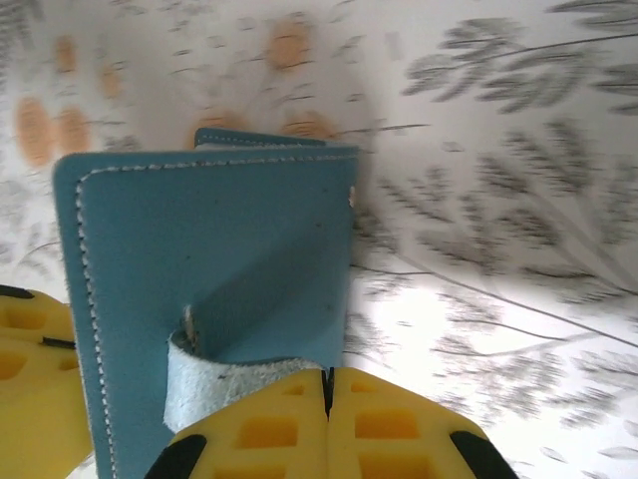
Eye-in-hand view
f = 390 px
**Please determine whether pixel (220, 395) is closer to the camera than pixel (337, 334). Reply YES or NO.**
YES

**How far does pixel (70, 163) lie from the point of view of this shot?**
Approximately 2.7 inches.

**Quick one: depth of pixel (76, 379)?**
Estimated at 3.4 inches.

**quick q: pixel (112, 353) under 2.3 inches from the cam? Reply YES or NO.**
NO

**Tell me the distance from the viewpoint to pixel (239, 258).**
3.7 inches from the camera.

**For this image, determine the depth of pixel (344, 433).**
About 2.5 inches from the camera.

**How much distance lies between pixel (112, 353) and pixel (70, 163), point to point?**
~1.6 inches

